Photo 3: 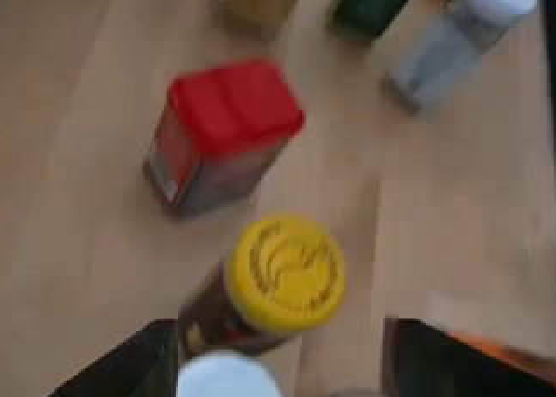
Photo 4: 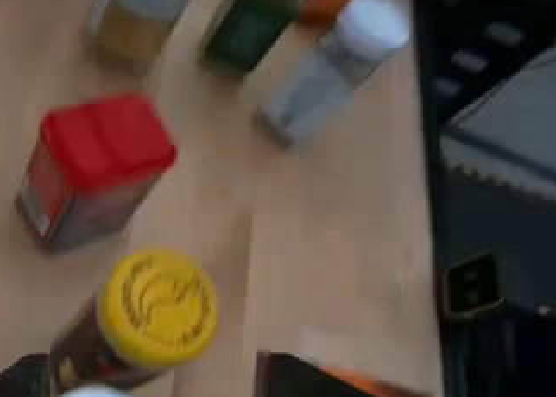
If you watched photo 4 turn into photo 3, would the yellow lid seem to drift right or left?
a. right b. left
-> a
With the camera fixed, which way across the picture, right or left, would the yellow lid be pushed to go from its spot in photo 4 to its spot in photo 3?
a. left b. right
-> b
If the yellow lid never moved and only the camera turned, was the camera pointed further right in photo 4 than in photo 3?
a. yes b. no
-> a
